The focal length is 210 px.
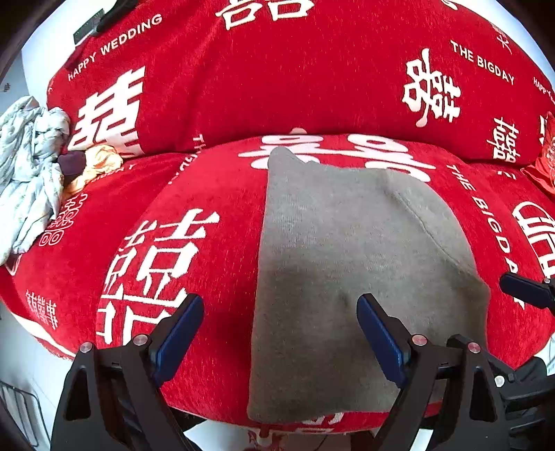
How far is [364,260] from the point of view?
0.16 meters

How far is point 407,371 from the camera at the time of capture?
0.201 feet

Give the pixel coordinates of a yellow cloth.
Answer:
(97,163)

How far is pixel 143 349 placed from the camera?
0.201ft

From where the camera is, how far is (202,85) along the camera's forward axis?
383mm

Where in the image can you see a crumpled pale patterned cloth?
[28,167]

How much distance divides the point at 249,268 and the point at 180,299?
0.08 meters

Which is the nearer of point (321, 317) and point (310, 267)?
point (321, 317)

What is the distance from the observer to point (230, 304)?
19.2cm

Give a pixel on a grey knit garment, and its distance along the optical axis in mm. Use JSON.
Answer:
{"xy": [347, 260], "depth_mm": 156}

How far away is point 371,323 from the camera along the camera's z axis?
0.308ft

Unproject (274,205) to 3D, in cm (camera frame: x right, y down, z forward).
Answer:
(-0.5, -2.8, 19.4)

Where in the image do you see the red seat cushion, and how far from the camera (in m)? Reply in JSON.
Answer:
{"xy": [139, 219], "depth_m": 0.332}

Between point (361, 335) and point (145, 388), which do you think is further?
point (361, 335)

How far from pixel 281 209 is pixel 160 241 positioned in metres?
0.18

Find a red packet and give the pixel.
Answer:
(545, 163)

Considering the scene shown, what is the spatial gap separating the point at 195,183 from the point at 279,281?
0.29 m

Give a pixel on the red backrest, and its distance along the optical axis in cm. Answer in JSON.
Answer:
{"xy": [278, 76], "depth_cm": 36.0}

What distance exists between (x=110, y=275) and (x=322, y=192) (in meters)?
0.32

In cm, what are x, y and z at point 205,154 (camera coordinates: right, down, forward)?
(-17.9, -19.9, 47.2)

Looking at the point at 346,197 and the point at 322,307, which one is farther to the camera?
the point at 346,197

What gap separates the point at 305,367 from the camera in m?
0.12

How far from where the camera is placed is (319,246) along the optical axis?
16.4 centimetres
